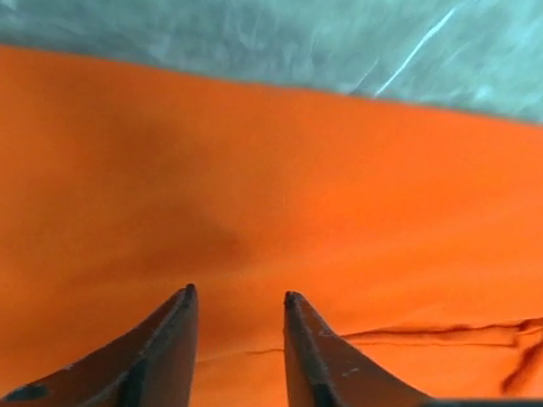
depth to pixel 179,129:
6.5 in.
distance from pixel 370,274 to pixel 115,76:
5.5 in.
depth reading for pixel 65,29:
5.5 in.
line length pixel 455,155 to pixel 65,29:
6.4 in.
